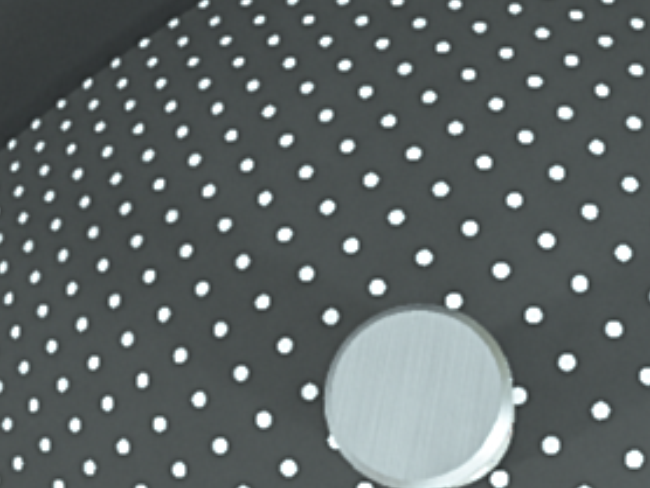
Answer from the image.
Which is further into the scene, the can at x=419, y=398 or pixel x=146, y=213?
Between the can at x=419, y=398 and pixel x=146, y=213, the object deeper in the scene is pixel x=146, y=213.

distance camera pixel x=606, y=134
The distance between the lens and pixel x=606, y=134 is 34.6 cm.

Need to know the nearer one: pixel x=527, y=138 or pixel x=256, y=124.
In the comparison between pixel x=527, y=138 and pixel x=256, y=124, the closer to the camera is pixel x=527, y=138.

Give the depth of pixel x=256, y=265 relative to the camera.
The range from the camera to pixel x=256, y=265 is 38.6 cm.

